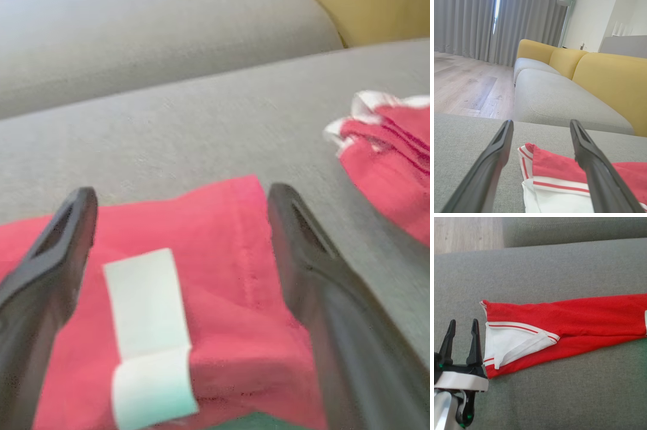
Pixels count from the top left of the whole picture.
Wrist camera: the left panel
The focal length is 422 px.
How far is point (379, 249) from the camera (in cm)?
19.1
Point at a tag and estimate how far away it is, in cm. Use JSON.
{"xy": [146, 318], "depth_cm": 14.4}
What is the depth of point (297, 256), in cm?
8.6
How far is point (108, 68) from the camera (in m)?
0.507
